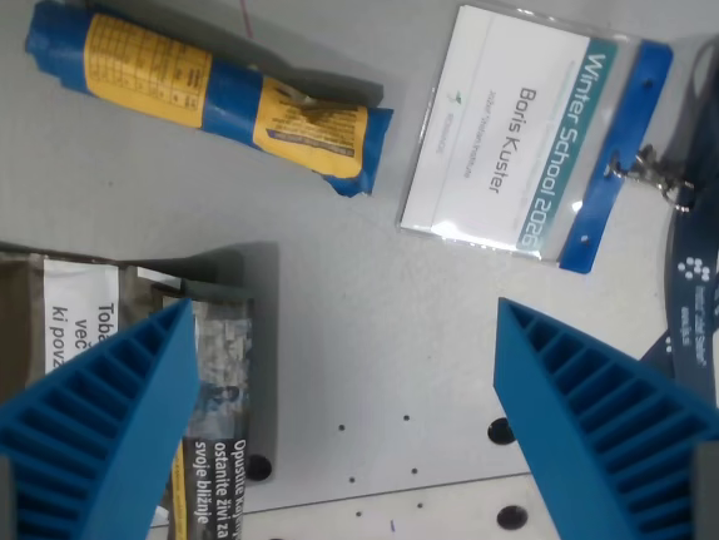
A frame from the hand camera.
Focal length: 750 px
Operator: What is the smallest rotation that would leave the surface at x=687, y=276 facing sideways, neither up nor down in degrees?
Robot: 67
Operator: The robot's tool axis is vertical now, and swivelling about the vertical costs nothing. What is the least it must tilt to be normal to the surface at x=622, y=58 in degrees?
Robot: 0
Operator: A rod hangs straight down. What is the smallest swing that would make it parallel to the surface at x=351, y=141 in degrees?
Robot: 62
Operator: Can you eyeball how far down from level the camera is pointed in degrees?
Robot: 68
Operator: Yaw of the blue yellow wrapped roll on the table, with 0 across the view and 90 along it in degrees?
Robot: 19
